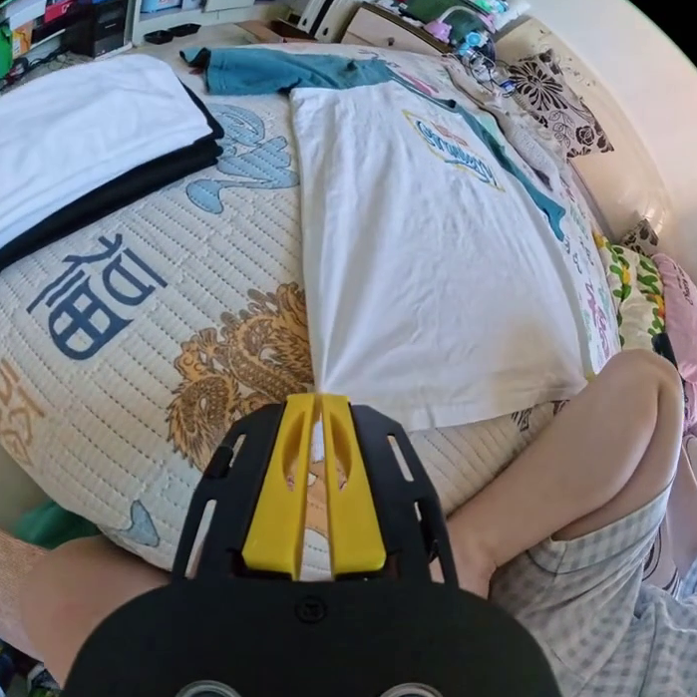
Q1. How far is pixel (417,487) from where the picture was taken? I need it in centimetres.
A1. 7.5 cm or so.

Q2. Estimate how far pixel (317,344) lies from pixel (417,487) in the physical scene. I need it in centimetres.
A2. approx 13.0 cm

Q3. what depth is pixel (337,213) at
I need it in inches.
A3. 9.4 in, roughly.

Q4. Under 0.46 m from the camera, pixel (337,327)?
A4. Yes.

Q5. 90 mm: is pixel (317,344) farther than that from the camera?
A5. Yes.

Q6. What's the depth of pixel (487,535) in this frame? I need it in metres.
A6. About 0.222 m from the camera.

